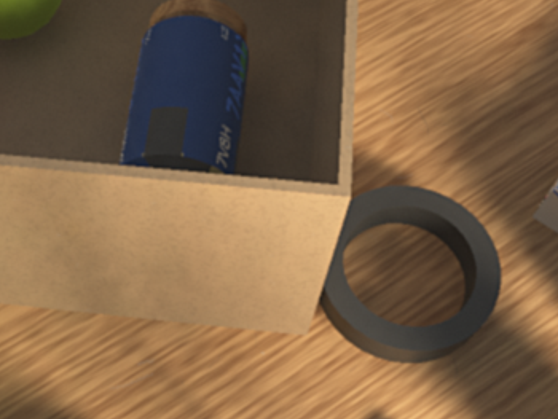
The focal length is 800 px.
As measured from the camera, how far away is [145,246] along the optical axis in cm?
37.7

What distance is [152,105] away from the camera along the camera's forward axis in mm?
457

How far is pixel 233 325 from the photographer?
18.38 inches

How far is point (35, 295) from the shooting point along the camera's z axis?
17.67 inches

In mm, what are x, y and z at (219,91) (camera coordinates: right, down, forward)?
(-35, -69, 468)

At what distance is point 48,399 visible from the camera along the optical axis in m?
0.442

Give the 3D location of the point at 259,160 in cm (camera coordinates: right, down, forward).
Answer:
(-1.3, -3.2, 52.1)

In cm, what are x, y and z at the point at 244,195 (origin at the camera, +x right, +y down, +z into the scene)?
(-1.4, -0.6, 32.6)

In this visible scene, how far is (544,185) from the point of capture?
53.0cm

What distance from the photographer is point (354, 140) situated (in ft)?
1.759

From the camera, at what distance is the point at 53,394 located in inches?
17.47

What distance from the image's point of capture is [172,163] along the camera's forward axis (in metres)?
0.440
